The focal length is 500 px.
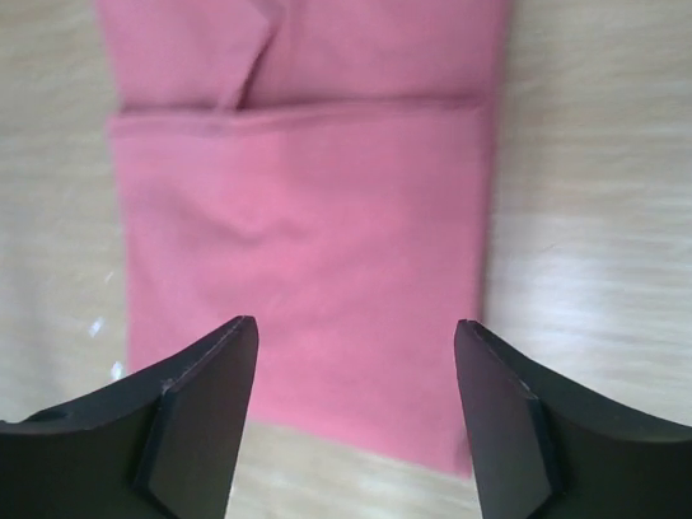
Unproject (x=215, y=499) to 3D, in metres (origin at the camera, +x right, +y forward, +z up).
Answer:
(-0.029, 0.109, -0.053)

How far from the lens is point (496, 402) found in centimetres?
10.1

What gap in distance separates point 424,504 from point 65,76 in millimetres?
371

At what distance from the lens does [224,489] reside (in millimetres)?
116

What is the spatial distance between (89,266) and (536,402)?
0.39m

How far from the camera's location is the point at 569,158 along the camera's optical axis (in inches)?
8.36

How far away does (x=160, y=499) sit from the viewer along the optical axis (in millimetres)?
79

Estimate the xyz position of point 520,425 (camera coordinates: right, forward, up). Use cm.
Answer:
(3.1, 8.5, -2.9)

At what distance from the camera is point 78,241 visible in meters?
0.39

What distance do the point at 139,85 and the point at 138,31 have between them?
1.24 inches

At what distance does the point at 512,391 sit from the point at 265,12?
0.24m

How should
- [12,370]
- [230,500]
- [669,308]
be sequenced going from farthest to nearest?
[12,370] → [230,500] → [669,308]

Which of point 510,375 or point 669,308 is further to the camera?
point 669,308

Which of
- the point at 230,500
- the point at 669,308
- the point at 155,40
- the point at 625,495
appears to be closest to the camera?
the point at 625,495

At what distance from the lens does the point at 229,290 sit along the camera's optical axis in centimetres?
31.3

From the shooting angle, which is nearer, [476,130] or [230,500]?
[476,130]

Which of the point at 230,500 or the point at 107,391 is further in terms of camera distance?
the point at 230,500

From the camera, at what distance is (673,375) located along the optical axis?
0.22 meters

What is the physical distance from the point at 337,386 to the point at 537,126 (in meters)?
0.18

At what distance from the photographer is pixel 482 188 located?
0.757 feet

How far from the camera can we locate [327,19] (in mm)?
245

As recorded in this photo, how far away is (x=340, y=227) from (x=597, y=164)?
128 mm

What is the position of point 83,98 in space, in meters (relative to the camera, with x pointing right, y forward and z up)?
(-0.178, 0.342, 0.109)
